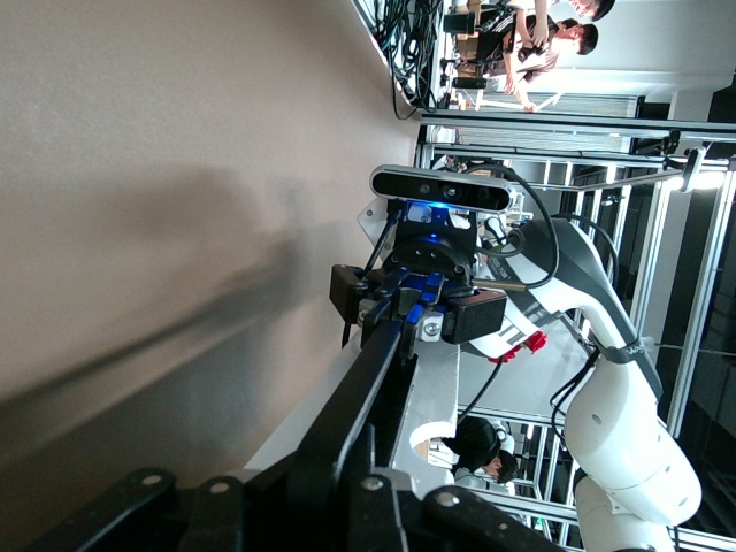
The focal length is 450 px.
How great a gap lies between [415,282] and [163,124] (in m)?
0.18

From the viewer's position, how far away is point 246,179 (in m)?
0.36

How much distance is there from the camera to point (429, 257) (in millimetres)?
327

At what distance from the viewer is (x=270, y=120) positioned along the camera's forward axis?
1.276 feet

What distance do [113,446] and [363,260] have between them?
61.0cm

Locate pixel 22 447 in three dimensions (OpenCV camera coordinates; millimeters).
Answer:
(-152, 73, 193)

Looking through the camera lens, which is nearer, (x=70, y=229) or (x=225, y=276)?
(x=70, y=229)

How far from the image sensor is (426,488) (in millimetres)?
167

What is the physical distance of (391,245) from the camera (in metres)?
0.36

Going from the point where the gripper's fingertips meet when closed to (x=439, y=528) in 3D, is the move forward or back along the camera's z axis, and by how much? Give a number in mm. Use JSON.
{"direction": "back", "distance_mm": 60}

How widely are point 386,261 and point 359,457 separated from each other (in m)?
0.22

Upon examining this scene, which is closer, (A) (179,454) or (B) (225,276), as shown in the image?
(A) (179,454)

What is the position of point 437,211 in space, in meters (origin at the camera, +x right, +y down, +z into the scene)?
(0.051, -0.054, 0.345)

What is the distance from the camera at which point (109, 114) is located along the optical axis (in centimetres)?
21.7

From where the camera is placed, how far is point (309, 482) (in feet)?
0.38

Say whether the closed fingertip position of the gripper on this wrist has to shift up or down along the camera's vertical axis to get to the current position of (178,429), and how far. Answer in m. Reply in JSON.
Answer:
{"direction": "down", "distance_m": 0.040}

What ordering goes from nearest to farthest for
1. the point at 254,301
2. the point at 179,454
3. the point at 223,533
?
1. the point at 223,533
2. the point at 179,454
3. the point at 254,301

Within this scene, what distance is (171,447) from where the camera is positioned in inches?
11.85

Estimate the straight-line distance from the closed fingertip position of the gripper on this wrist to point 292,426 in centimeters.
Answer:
3.1

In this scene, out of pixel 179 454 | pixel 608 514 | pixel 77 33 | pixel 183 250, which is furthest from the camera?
pixel 608 514

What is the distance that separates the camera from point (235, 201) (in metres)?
0.34

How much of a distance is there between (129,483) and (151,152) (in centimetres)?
19.7

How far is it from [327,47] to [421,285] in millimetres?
346

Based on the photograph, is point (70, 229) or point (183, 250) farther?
point (183, 250)

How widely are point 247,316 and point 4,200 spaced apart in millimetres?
230

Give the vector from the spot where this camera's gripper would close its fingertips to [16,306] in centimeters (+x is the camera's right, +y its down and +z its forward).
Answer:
(-13.6, -5.2, 1.8)

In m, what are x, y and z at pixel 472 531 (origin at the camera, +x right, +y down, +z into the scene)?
(0.022, 0.055, 0.097)
